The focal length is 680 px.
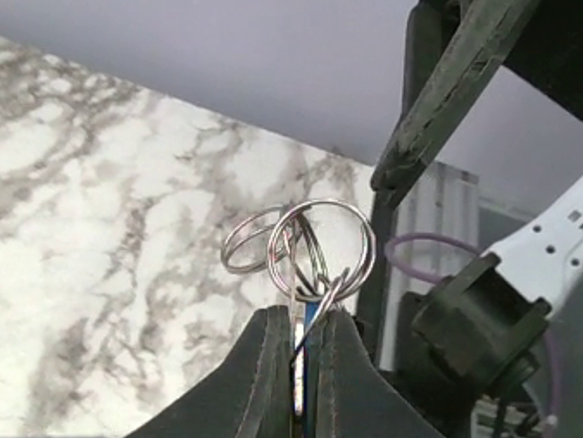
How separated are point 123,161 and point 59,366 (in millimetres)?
225

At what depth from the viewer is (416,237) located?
2.201ft

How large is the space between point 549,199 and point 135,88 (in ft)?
1.589

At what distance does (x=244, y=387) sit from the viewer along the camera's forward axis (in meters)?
0.096

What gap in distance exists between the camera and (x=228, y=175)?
67.6 cm

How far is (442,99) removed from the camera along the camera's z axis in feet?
0.421

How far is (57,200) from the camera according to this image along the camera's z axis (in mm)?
598

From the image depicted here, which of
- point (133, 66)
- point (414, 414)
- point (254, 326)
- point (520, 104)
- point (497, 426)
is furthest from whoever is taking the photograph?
point (133, 66)

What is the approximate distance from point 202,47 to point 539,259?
0.437 m

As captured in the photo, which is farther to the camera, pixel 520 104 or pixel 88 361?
pixel 520 104

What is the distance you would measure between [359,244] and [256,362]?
55.7cm

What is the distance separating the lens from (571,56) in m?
0.174

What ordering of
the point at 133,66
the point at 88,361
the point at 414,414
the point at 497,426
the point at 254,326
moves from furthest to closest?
the point at 133,66, the point at 497,426, the point at 88,361, the point at 254,326, the point at 414,414

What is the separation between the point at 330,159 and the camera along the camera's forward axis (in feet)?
2.413

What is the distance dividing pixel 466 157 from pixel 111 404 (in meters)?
0.478

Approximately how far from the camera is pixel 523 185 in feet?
2.544

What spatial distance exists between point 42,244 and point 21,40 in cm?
31.0

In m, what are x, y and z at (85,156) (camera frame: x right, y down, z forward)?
(-0.191, -0.058, 0.643)

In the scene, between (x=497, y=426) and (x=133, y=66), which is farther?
(x=133, y=66)

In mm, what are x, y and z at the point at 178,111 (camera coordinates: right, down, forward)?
(-118, -113, 723)

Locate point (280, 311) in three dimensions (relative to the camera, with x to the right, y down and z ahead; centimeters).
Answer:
(-0.2, 1.9, 14.0)

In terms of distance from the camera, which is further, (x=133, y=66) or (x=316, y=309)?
(x=133, y=66)

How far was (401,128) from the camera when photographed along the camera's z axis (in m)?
0.130
